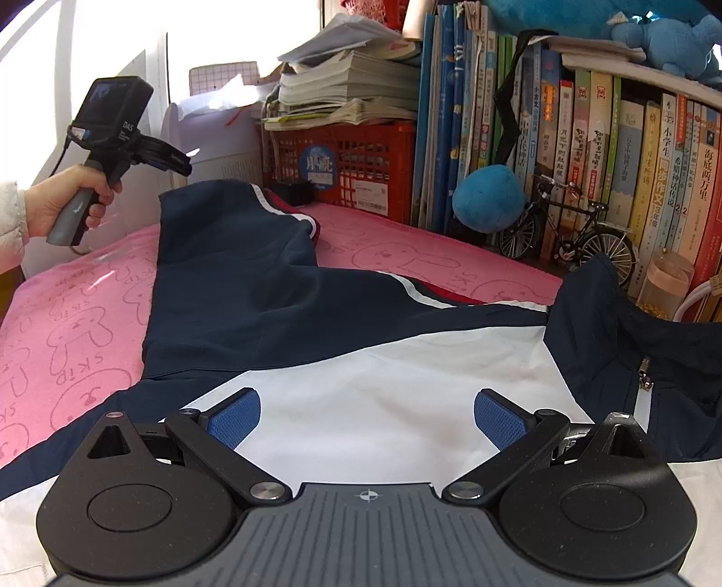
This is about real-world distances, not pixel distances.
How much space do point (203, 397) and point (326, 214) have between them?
360 mm

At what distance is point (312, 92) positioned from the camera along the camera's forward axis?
38.0 centimetres

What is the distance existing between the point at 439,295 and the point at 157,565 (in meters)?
0.247

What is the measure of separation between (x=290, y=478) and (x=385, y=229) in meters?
0.334

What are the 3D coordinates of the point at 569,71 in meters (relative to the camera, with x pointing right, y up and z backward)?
(0.210, 0.249, -0.239)

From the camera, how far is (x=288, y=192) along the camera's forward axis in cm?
50.7

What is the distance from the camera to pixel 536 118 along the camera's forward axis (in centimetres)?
28.4

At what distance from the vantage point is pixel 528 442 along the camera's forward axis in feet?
0.237

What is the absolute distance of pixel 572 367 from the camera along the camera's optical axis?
17.6cm

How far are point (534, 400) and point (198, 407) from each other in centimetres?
18.3

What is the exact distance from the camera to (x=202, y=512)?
4.6 cm

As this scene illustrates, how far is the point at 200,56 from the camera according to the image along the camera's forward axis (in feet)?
1.467

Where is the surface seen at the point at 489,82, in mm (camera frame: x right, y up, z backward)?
(131, 246, -288)

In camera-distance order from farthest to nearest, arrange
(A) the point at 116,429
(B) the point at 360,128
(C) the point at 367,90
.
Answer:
1. (B) the point at 360,128
2. (C) the point at 367,90
3. (A) the point at 116,429

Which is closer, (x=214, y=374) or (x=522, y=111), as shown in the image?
(x=214, y=374)

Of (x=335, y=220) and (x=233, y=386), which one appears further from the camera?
(x=335, y=220)

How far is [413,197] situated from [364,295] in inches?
8.32

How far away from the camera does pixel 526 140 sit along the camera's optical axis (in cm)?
30.2

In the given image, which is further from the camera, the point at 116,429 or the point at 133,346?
the point at 133,346

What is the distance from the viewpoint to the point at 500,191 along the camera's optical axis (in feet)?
0.986

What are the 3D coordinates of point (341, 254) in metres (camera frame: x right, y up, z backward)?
(-0.029, 0.061, -0.360)

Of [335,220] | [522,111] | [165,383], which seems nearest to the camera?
[165,383]

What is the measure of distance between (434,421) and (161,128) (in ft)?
2.037
